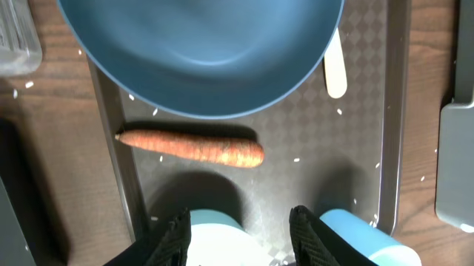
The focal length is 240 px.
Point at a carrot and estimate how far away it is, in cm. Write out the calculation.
Location: (238, 152)
Opposite edges: (119, 140), (264, 155)
Apparent size = √((264 - 119)² + (155 - 140)²) = 146 px
Physical size ≈ 12.8 cm
Distance = focal length × physical size / apparent size = 240 × 12.8 / 146 = 21.0 cm
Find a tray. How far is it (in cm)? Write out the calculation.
Location: (329, 139)
Opposite edges: (116, 179), (403, 111)
Apparent size = √((403 - 116)² + (179 - 111)²) = 295 px
Physical size ≈ 31.6 cm
Distance = focal length × physical size / apparent size = 240 × 31.6 / 295 = 25.7 cm
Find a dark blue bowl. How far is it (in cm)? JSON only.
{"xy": [211, 58], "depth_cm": 21.6}
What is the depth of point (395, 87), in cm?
26.9
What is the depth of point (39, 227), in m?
0.199
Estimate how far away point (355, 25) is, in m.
0.242
